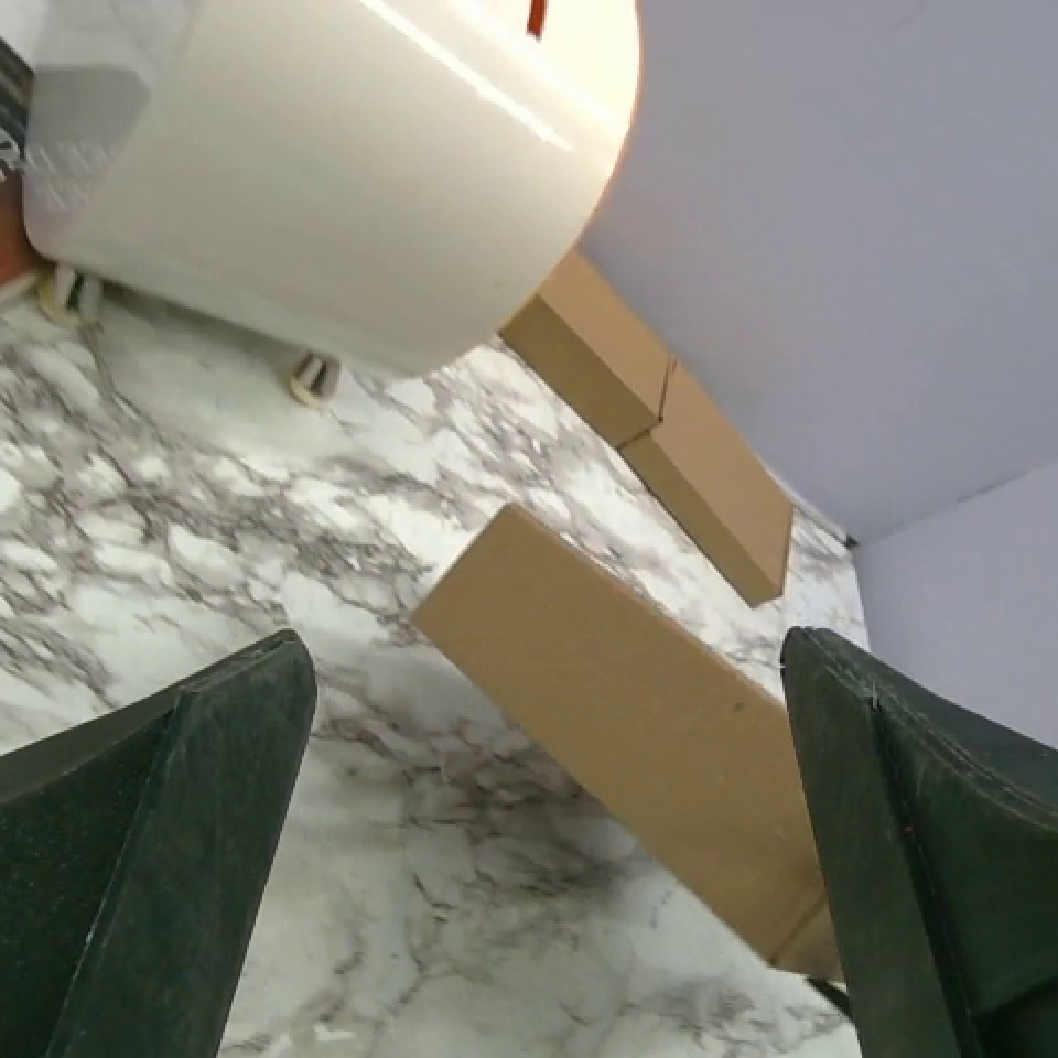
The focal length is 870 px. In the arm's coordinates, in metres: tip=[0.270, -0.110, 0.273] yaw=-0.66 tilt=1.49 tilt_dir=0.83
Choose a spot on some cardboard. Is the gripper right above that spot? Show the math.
Cardboard: pixel (653, 721)
Spot straight below the gripper: (10, 882)
Gap right in the picture: about 0.117 m
Gap up in the picture: about 0.039 m
Picture right, in the arm's axes = (cos(yaw), sin(yaw)) = (cos(-0.66), sin(-0.66)) = (0.790, -0.613)
Picture up, in the arm's axes = (-sin(yaw), cos(yaw)) = (0.613, 0.790)
Move = gap right * picture right + gap up * picture up = 0.117 * (0.790, -0.613) + 0.039 * (0.613, 0.790) = (0.116, -0.041) m
New position = tip + move = (0.270, -0.110) + (0.116, -0.041) = (0.386, -0.151) m
Distance to move = sqrt(0.116^2 + (-0.041)^2) = 0.123 m
Lined up (within 0.02 m)? 0.123 >= 0.02, so no
